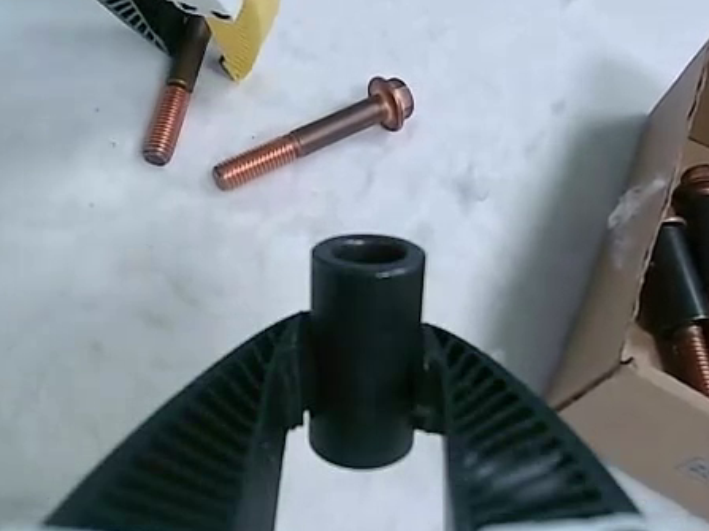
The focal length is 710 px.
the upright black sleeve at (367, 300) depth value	5 in
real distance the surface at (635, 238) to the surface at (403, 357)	4 in
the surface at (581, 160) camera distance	10 in
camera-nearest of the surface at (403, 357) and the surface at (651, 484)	the surface at (403, 357)
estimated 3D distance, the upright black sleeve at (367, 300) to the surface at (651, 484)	5 in
